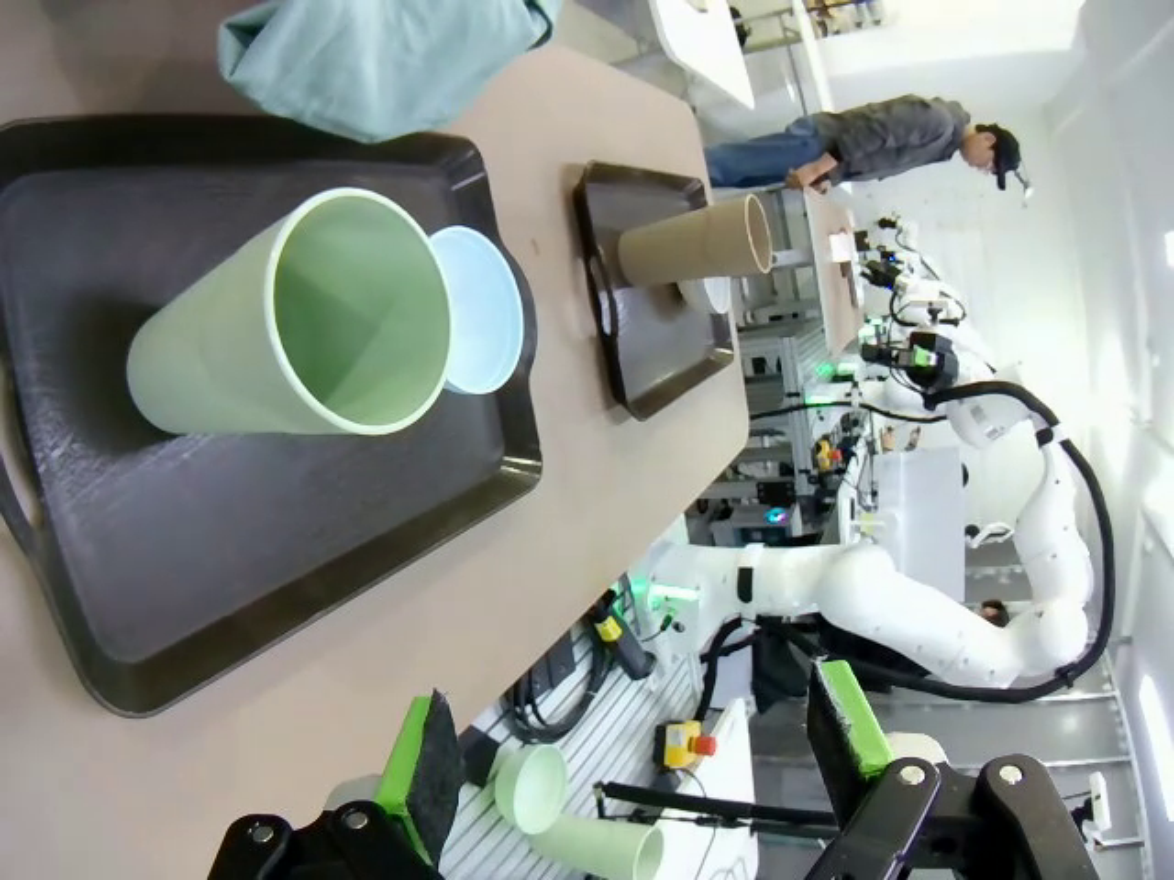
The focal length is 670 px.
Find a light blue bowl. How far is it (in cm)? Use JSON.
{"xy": [483, 285], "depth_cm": 44.6}
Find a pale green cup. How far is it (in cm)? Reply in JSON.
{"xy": [320, 330], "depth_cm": 28.5}
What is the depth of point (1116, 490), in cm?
355.4
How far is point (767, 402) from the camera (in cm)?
252.6
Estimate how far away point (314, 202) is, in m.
0.199
